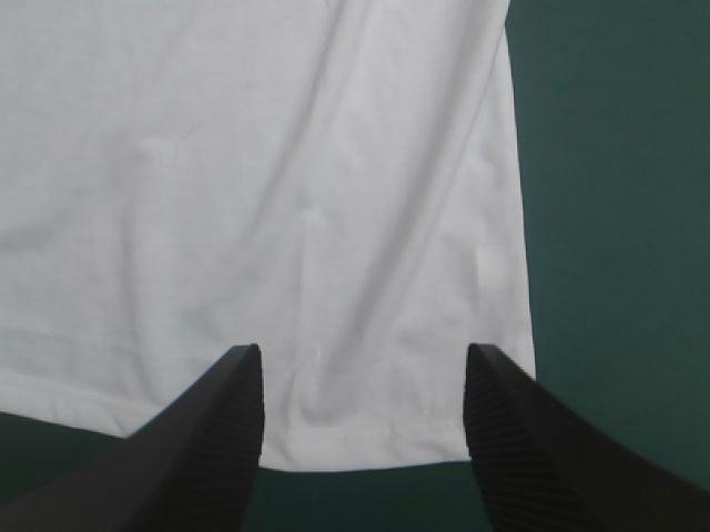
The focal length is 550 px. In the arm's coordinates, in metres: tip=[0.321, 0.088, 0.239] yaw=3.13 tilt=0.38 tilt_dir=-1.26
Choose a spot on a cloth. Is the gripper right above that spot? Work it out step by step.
Cloth: at (223, 166)
Going straight down, the gripper lands at: (393, 302)
Error right in the image ≈ -0.088 m
Error up in the image ≈ 0.068 m
Image right, in the arm's axes = (cos(yaw), sin(yaw)) = (cos(3.13), sin(3.13)) = (-1.000, 0.012)
Image up, in the arm's axes = (-sin(yaw), cos(yaw)) = (-0.012, -1.000)
Move = error right × image right + error up × image up = -0.088 × (-1.000, 0.012) + 0.068 × (-0.012, -1.000) = (0.087, -0.069) m
Target = tip + move = (0.321, 0.088) + (0.087, -0.069) = (0.408, 0.019) m
Length of the move = √(0.087² + (-0.069)²) = 0.111 m
Lined up (within 0.02 m)? 0.111 ≥ 0.02, so no
